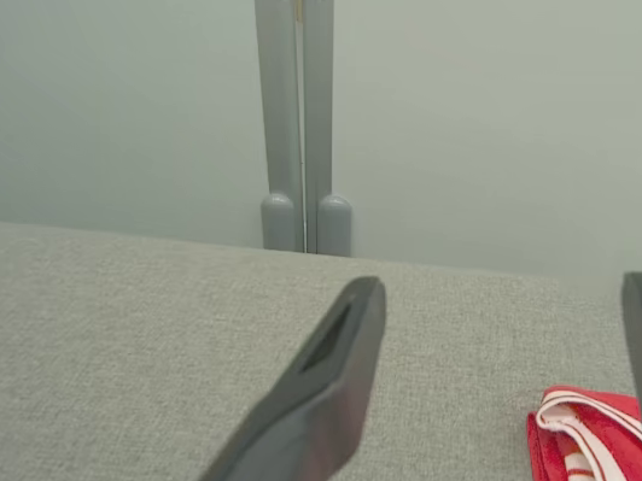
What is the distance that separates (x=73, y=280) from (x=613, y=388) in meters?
0.335

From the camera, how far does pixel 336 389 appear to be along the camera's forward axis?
85 mm

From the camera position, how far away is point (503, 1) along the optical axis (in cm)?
58.9

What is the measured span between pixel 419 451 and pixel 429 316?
10.6 cm

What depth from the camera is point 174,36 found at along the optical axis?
676mm

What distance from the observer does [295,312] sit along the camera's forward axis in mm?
383

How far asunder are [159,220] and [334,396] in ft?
2.459

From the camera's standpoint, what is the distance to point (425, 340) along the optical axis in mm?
359

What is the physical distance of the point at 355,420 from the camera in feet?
0.294

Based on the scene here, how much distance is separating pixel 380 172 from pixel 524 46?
0.736 ft

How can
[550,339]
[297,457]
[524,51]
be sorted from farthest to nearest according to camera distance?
[524,51] → [550,339] → [297,457]

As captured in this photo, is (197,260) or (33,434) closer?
(33,434)

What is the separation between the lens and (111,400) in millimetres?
321

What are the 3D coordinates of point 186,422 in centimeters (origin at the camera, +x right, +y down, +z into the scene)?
(-6.2, 8.7, 30.8)

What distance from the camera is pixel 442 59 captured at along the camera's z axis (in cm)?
63.5

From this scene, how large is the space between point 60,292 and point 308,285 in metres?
0.143

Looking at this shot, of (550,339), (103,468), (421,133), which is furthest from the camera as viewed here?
(421,133)

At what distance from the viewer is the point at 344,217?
2.520 ft

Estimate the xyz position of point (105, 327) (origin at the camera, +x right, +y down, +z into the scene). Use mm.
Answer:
(-116, 49, 371)

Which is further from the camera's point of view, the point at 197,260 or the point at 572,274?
the point at 572,274

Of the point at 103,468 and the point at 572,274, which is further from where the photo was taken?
the point at 572,274

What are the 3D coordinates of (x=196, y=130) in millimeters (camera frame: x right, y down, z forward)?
(-135, -124, 730)

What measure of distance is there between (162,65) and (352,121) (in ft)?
0.674
